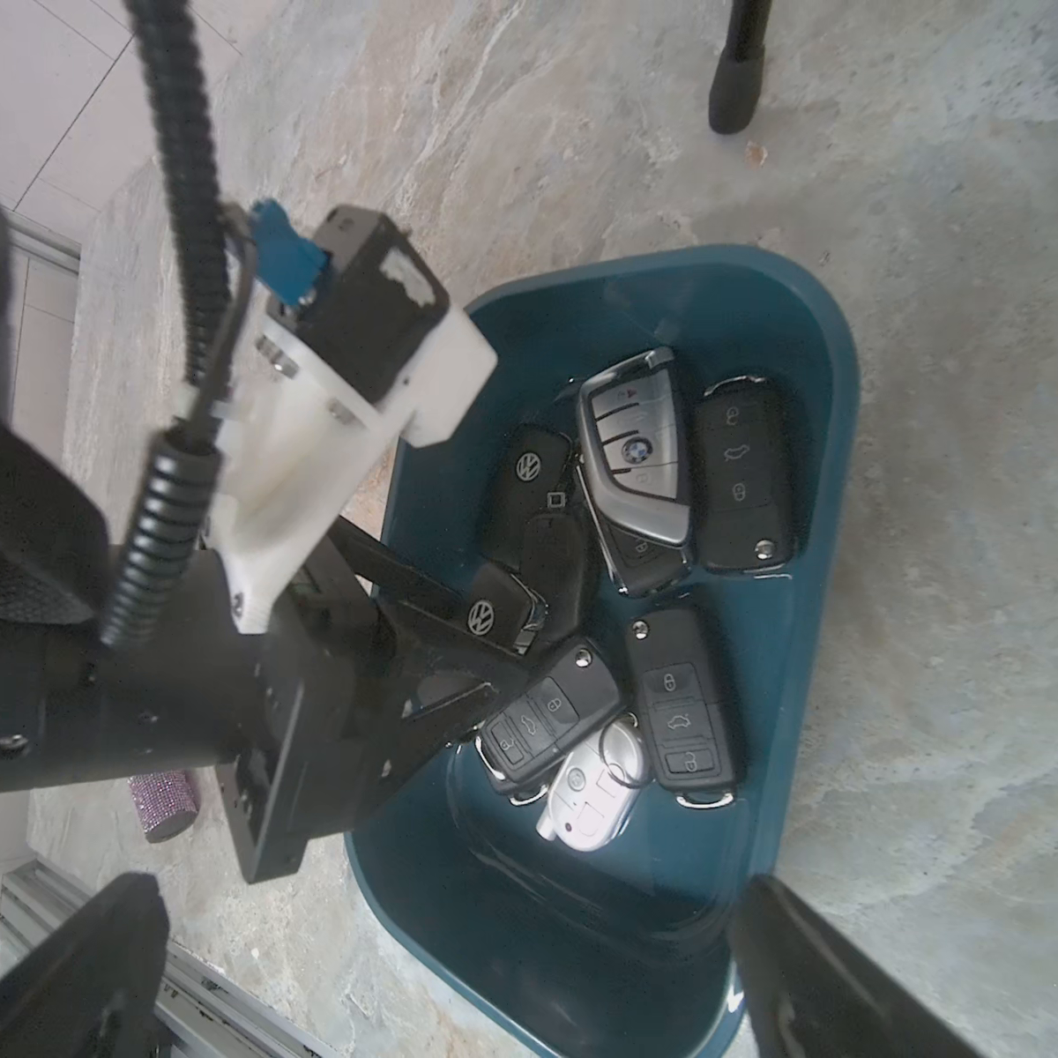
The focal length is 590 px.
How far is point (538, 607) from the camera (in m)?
0.26
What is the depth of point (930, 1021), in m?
0.07
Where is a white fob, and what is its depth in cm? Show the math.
Position in the image: (593, 787)
Opposite edges: (566, 844), (630, 719)
Span in the image = sqrt((630 - 566)^2 + (844 - 719)^2) = 140 px
Actual span: about 6.1 cm
Depth = focal length * actual span / span in the image = 590 * 6.1 / 140 = 25.7 cm
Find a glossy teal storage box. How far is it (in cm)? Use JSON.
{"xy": [582, 945], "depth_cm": 24.0}
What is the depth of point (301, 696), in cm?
14.5
